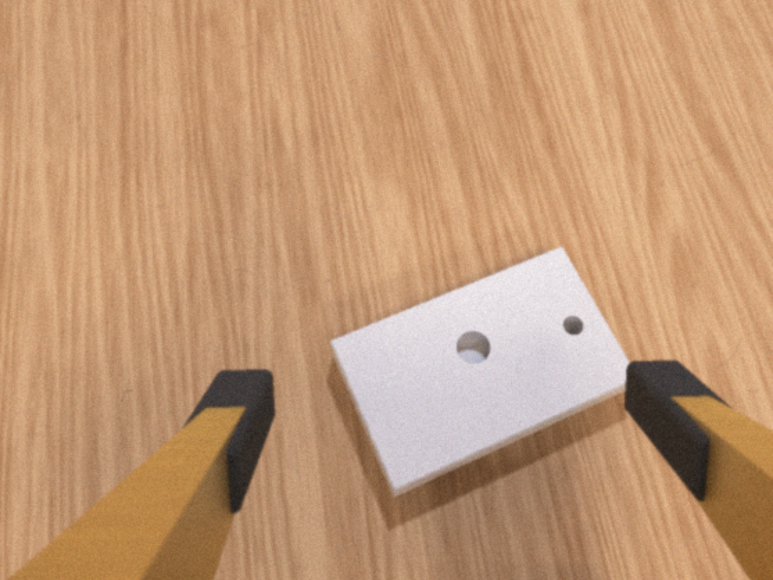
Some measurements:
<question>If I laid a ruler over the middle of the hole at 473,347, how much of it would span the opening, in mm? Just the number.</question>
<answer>9</answer>
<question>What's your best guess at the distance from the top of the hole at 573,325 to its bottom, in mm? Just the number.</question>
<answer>9</answer>
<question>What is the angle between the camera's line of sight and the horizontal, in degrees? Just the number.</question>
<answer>68</answer>
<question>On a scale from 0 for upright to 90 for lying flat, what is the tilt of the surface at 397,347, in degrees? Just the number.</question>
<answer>90</answer>
